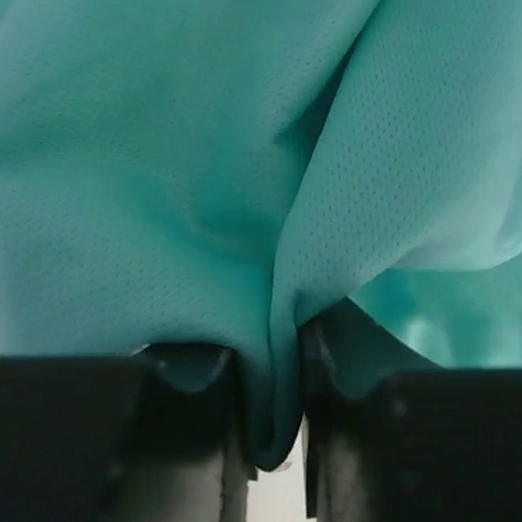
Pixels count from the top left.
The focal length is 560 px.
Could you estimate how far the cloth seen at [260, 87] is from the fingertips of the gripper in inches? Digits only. 2.0
